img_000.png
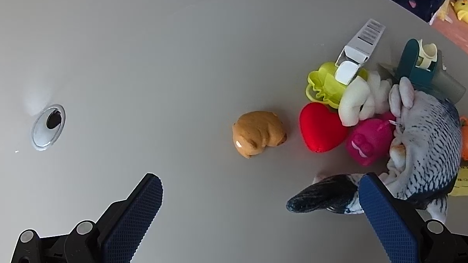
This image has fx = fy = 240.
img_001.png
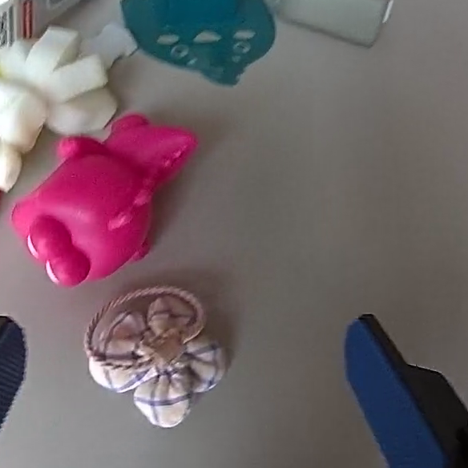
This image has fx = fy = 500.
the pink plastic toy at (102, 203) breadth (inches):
1.4
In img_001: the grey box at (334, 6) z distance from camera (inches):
8.9
